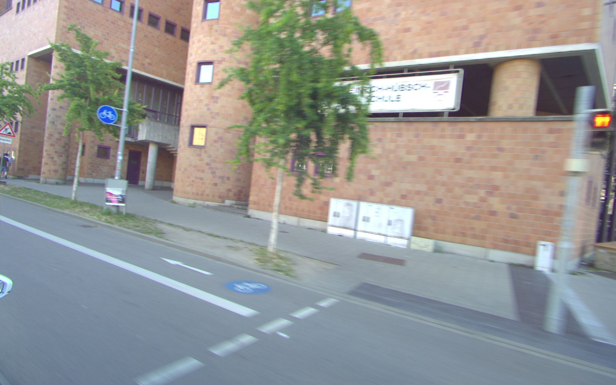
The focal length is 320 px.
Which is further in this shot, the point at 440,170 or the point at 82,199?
the point at 82,199

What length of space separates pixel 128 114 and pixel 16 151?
16.2 metres

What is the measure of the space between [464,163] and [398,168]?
219 centimetres

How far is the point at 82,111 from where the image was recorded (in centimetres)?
1125

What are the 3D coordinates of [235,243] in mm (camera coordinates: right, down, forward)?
(-2108, 1174, 9024)

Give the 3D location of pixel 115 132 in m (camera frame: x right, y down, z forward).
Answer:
(-8.63, -2.92, 14.08)

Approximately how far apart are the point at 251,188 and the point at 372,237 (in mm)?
6347

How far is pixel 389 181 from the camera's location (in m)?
11.9

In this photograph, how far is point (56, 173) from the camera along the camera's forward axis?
2024 centimetres

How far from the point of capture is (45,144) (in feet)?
67.0

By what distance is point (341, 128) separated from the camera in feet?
23.4

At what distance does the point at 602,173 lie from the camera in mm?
14264

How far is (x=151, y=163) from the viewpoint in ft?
76.2

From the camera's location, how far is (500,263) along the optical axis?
10.0 metres

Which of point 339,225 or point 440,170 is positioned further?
point 339,225

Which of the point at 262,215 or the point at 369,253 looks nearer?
the point at 369,253

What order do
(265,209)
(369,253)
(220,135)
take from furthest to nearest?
1. (220,135)
2. (265,209)
3. (369,253)

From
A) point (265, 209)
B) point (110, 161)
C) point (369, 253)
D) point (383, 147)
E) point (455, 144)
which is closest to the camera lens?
point (369, 253)

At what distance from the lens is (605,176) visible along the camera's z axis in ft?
51.5

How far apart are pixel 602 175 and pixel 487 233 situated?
861 cm

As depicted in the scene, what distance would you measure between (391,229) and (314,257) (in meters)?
4.33

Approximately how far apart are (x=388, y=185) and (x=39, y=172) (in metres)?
25.8

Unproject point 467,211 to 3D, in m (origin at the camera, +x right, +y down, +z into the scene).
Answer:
(5.32, 0.33, 10.63)
